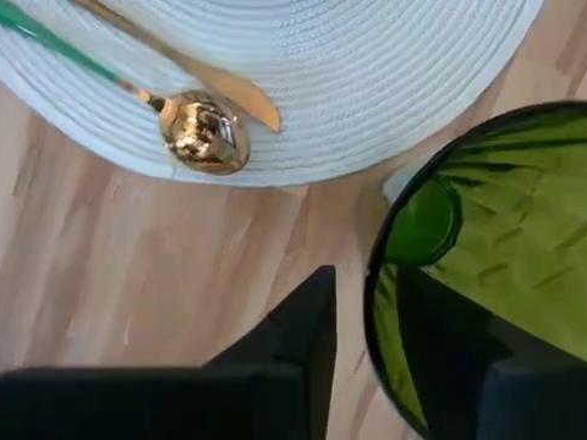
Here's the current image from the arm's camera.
(1) Camera-to-pixel (269, 253) range (cm)? Format: JSON
Solution: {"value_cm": 25}
(2) Camera-to-pixel (190, 275) range (cm)? Format: JSON
Solution: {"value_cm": 26}
(3) Camera-to-pixel (99, 136) range (cm)? Format: JSON
Solution: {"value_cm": 24}
